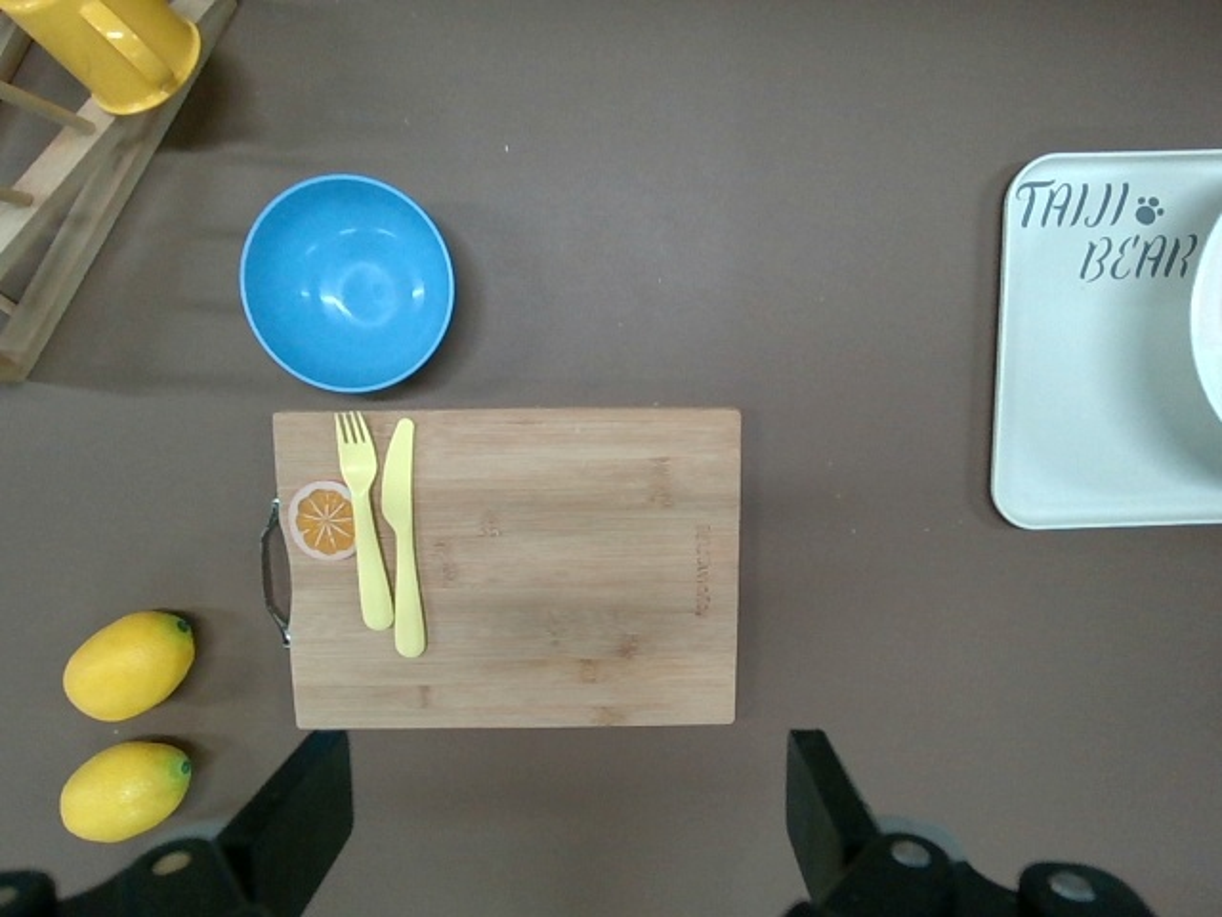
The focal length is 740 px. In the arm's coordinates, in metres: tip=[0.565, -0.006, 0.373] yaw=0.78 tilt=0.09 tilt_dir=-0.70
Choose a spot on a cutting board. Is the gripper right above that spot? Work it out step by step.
Cutting board: pixel (579, 530)
Spot straight below the gripper: (598, 463)
Error right in the picture ~ -0.015 m
Error up in the picture ~ -0.049 m
Picture right, in the arm's axes = (cos(yaw), sin(yaw)) = (cos(0.78), sin(0.78)) = (0.711, 0.703)
Picture up, in the arm's axes = (-sin(yaw), cos(yaw)) = (-0.703, 0.711)
Move = error right * picture right + error up * picture up = -0.015 * (0.711, 0.703) + (-0.049) * (-0.703, 0.711) = (0.024, -0.045) m
Target = tip + move = (0.565, -0.006) + (0.024, -0.045) = (0.589, -0.051) m
Length of the move = sqrt(0.024**2 + (-0.045)**2) = 0.051 m
Lined up (within 0.02 m)? 0.051 >= 0.02, so no
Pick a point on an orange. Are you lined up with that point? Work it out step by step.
Orange: pixel (319, 511)
Spot straight below the gripper: (598, 463)
Error right in the picture ~ -0.199 m
Error up in the picture ~ -0.030 m
Picture right, in the arm's axes = (cos(yaw), sin(yaw)) = (cos(0.78), sin(0.78)) = (0.711, 0.703)
Picture up, in the arm's axes = (-sin(yaw), cos(yaw)) = (-0.703, 0.711)
Move = error right * picture right + error up * picture up = -0.199 * (0.711, 0.703) + (-0.030) * (-0.703, 0.711) = (-0.120, -0.161) m
Target = tip + move = (0.565, -0.006) + (-0.120, -0.161) = (0.445, -0.167) m
Length of the move = sqrt((-0.120)**2 + (-0.161)**2) = 0.201 m
Lined up (within 0.02 m)? 0.201 >= 0.02, so no
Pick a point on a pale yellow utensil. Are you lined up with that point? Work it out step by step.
Pale yellow utensil: pixel (358, 459)
Spot straight below the gripper: (598, 463)
Error right in the picture ~ -0.168 m
Error up in the picture ~ 0.006 m
Picture right, in the arm's axes = (cos(yaw), sin(yaw)) = (cos(0.78), sin(0.78)) = (0.711, 0.703)
Picture up, in the arm's axes = (-sin(yaw), cos(yaw)) = (-0.703, 0.711)
Move = error right * picture right + error up * picture up = -0.168 * (0.711, 0.703) + 0.006 * (-0.703, 0.711) = (-0.124, -0.114) m
Target = tip + move = (0.565, -0.006) + (-0.124, -0.114) = (0.441, -0.120) m
Length of the move = sqrt((-0.124)**2 + (-0.114)**2) = 0.168 m
Lined up (within 0.02 m)? 0.168 >= 0.02, so no
